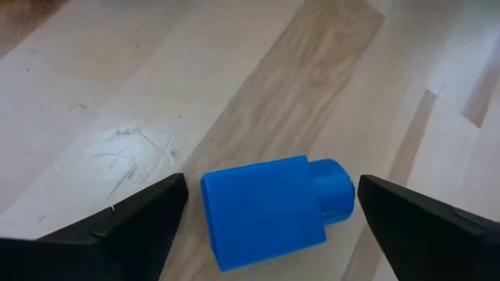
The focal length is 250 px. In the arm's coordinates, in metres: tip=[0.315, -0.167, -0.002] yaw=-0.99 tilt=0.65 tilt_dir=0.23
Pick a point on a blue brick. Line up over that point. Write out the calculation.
Blue brick: at (269, 206)
Where the gripper would land: (275, 187)
Gap right in the image ≈ -0.009 m
Gap up in the image ≈ -0.008 m
Image right, in the arm's axes = (cos(yaw), sin(yaw)) = (cos(-0.99), sin(-0.99)) = (0.549, -0.836)
Image up, in the arm's axes = (-sin(yaw), cos(yaw)) = (0.836, 0.549)
Move = gap right × image right + gap up × image up = -0.009 × (0.549, -0.836) + (-0.008) × (0.836, 0.549) = (-0.012, 0.003) m
Goal = tip + move = (0.315, -0.167) + (-0.012, 0.003) = (0.303, -0.164) m
Distance to move = √((-0.012)² + 0.003²) = 0.012 m
Already lined up (within 0.02 m)? 0.012 < 0.02, so yes
